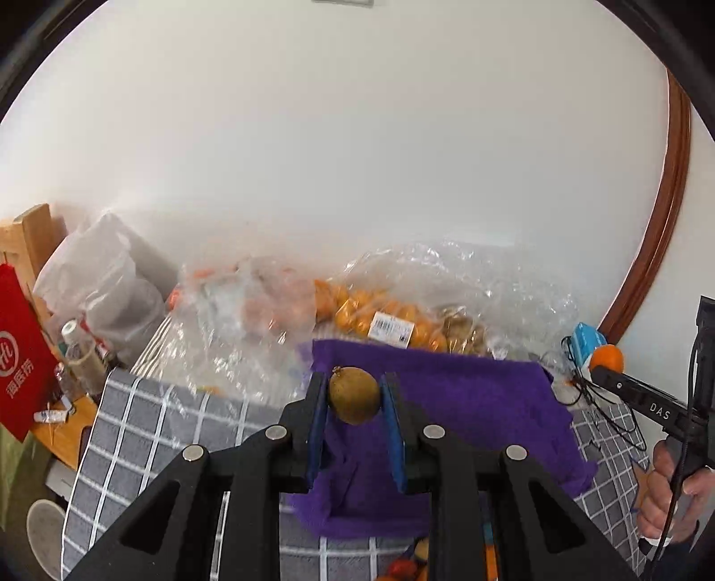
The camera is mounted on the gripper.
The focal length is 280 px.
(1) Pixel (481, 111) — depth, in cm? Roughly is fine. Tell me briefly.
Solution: I'd say 30 centimetres.
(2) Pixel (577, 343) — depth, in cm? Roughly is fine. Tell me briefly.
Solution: I'd say 47 centimetres.
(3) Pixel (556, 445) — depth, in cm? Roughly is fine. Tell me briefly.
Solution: I'd say 26 centimetres.
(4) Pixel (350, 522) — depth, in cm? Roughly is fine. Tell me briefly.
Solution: I'd say 16 centimetres.
